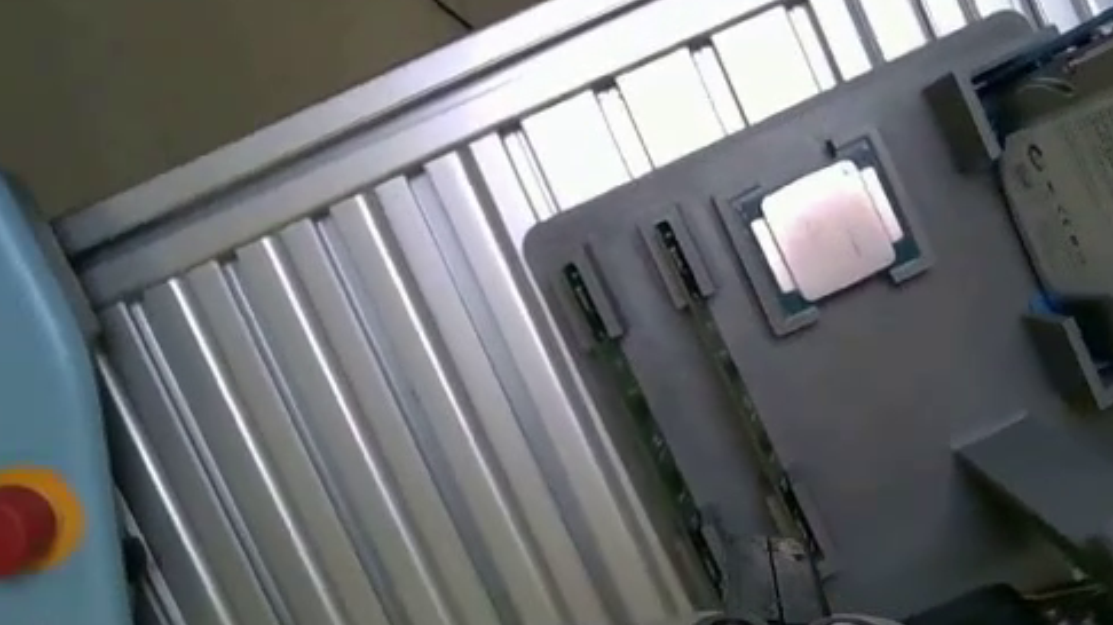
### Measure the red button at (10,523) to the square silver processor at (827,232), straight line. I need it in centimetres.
Straight line: 28.8 cm.

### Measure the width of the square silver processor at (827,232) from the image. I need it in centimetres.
4.9 cm wide.

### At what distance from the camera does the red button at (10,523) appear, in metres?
0.288 m, roughly.

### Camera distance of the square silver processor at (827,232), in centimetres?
32.3 cm from the camera.

